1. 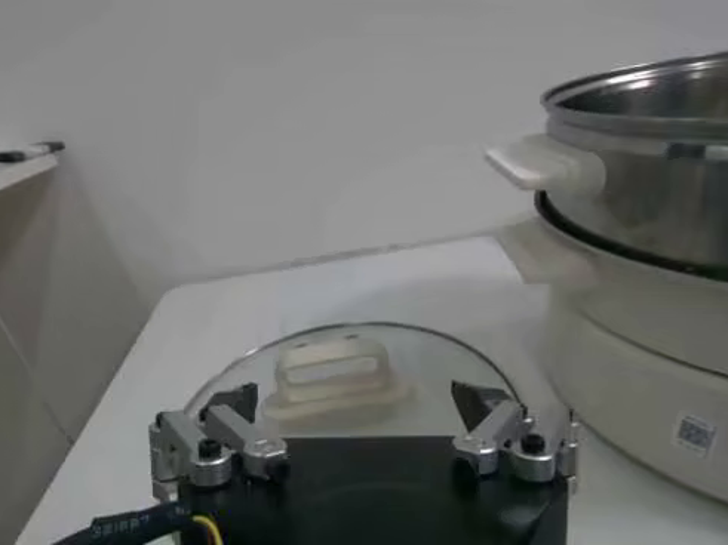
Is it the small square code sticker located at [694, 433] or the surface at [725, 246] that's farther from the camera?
small square code sticker located at [694, 433]
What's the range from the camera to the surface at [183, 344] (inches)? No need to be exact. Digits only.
21
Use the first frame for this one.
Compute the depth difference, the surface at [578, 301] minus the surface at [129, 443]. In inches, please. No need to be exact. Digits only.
-3
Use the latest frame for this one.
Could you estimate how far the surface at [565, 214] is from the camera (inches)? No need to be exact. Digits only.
13
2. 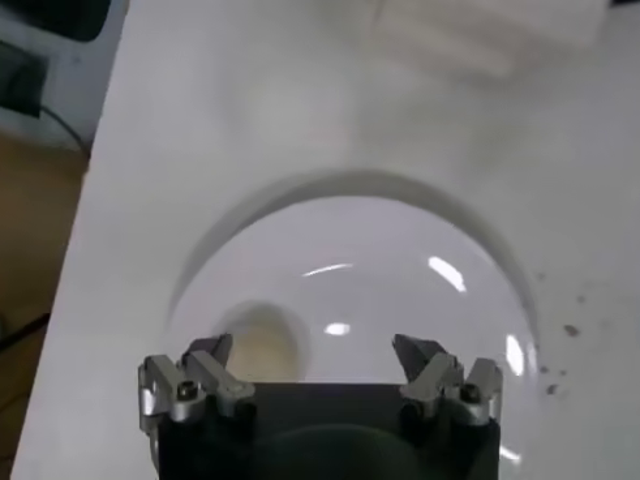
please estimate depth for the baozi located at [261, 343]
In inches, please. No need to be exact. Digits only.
14
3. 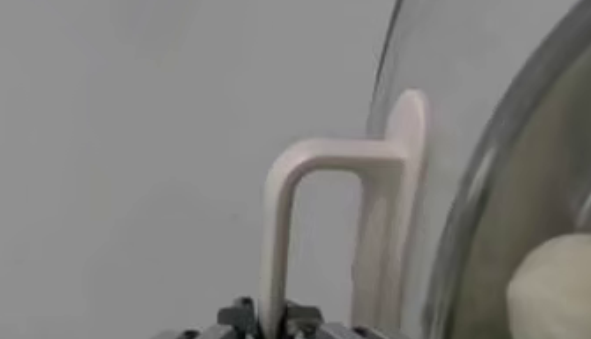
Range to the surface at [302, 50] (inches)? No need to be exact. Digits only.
21
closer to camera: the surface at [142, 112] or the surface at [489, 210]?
surface at [489, 210]
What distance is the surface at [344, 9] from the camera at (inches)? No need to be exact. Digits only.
21
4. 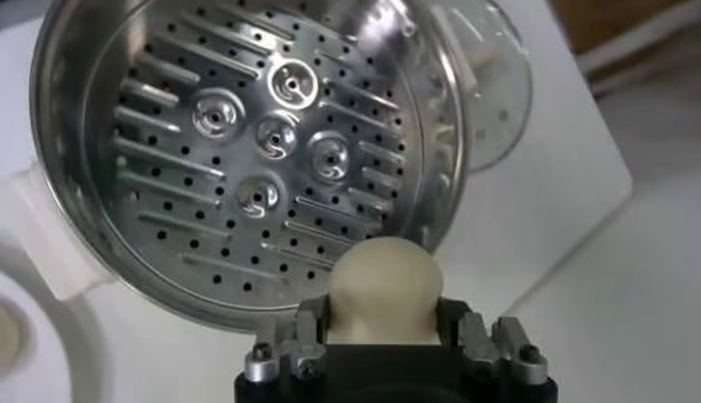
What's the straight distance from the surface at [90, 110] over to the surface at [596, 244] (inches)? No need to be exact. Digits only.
27
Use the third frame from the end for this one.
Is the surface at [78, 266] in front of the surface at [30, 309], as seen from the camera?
Yes.
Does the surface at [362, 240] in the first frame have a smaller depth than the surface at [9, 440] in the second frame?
Yes.
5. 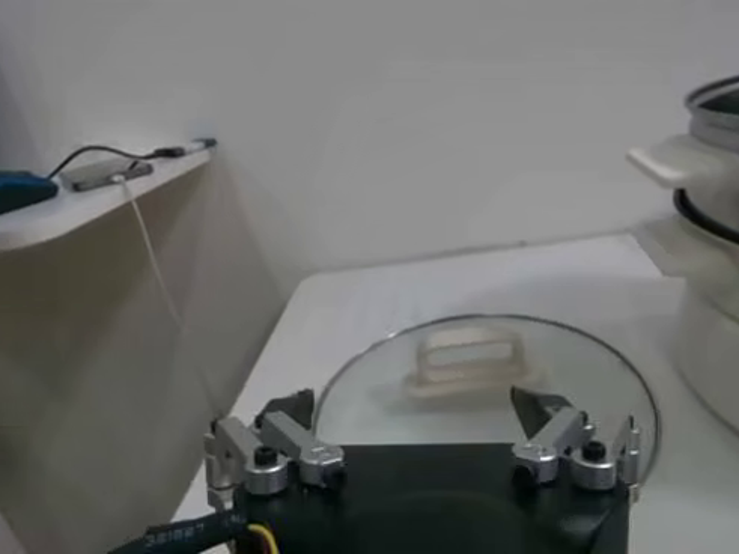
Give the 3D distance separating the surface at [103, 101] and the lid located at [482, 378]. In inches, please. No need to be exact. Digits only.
26
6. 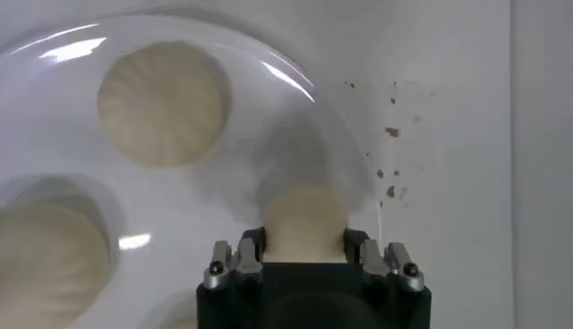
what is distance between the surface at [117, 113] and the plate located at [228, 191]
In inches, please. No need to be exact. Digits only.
4
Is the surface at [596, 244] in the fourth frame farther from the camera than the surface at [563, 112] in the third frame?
Yes.
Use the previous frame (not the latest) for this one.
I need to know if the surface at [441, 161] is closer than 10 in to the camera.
No.
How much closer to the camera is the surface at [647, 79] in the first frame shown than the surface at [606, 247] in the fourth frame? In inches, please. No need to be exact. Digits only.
8
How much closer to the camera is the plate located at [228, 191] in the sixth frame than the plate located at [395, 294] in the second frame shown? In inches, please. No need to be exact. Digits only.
5
